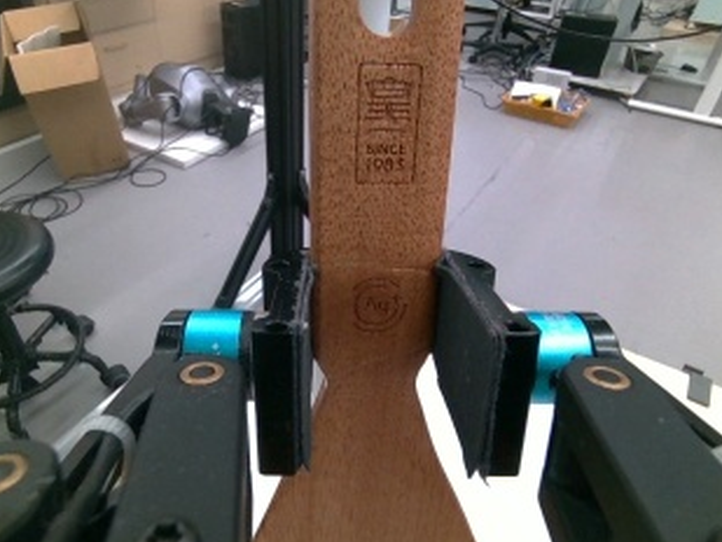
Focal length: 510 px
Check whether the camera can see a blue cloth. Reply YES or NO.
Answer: NO
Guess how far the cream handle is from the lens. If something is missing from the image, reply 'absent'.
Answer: absent
